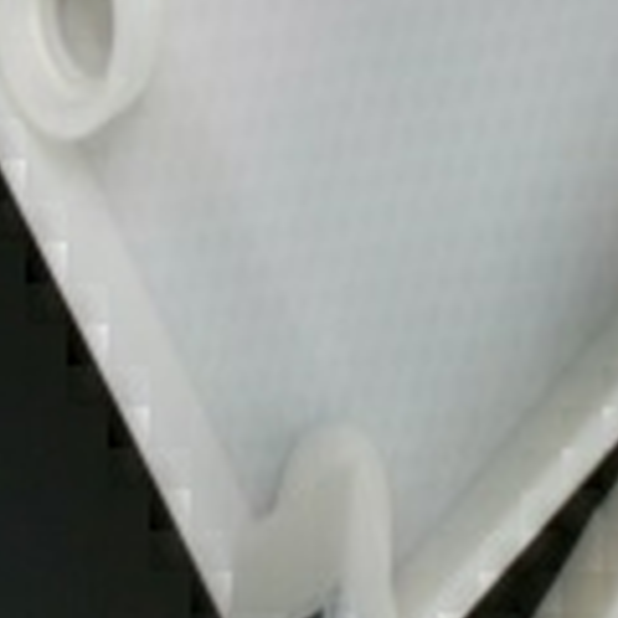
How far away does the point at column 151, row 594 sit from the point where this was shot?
24.8 centimetres.
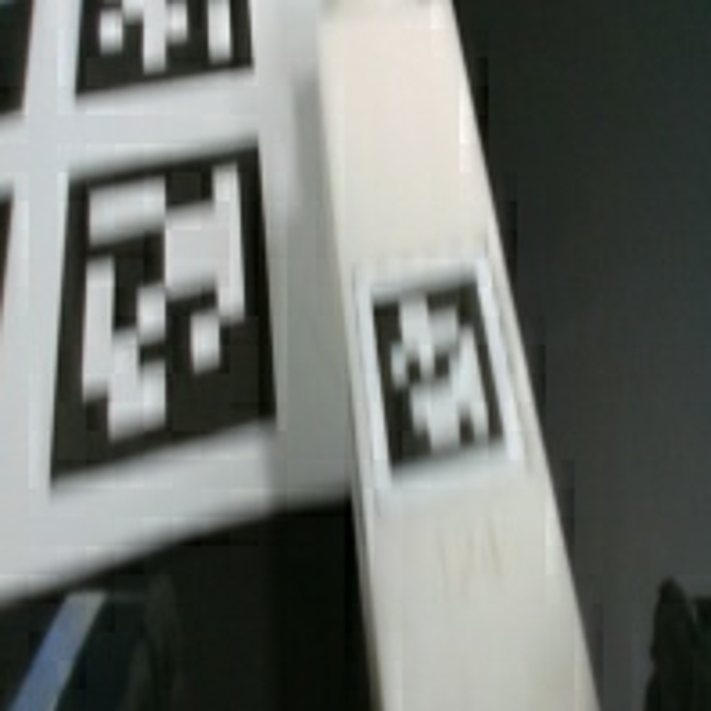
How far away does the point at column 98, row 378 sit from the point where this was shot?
13.0 centimetres.
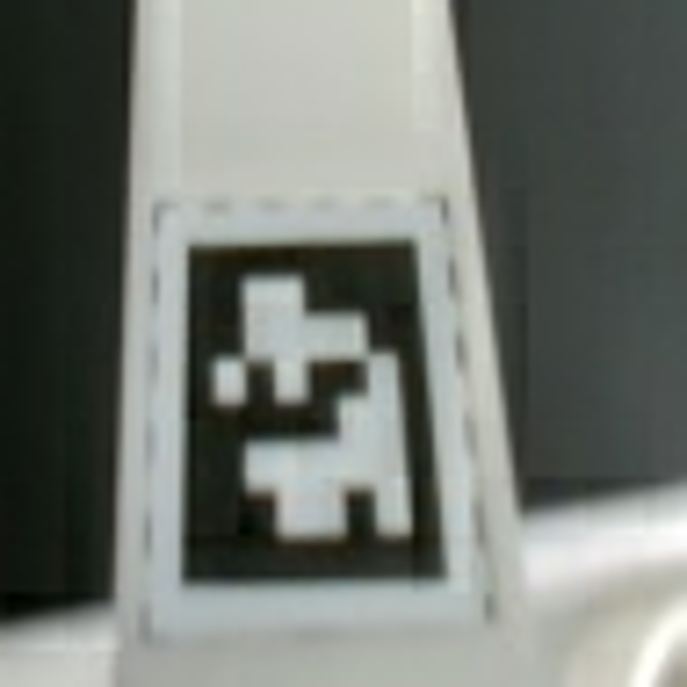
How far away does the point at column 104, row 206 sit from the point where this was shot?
21.2 centimetres.
